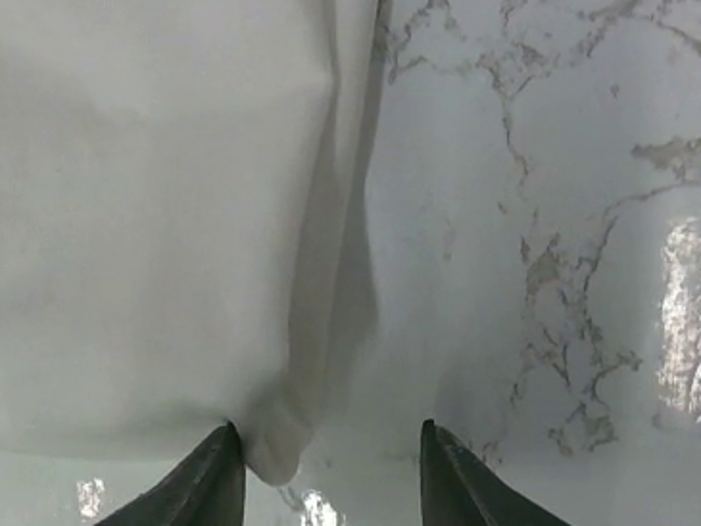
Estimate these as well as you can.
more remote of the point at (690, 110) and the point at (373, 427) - the point at (373, 427)
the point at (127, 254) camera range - 15 cm
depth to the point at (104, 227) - 15 cm
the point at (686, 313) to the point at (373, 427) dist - 6 cm
